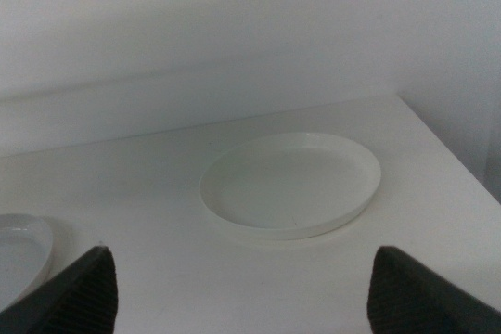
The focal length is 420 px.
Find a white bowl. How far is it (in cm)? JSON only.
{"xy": [291, 182], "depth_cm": 45.0}
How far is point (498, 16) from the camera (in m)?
0.55
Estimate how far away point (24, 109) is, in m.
0.63
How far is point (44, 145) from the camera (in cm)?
65.8
